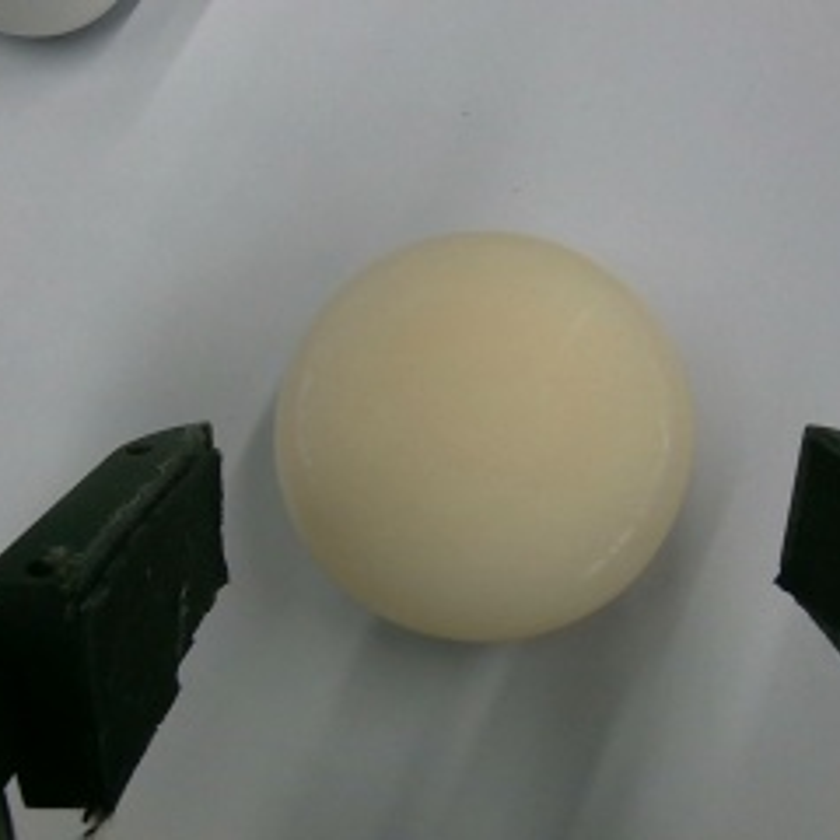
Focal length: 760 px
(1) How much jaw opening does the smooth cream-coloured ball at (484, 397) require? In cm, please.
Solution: 6.3
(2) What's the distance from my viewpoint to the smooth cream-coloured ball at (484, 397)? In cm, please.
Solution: 11.3
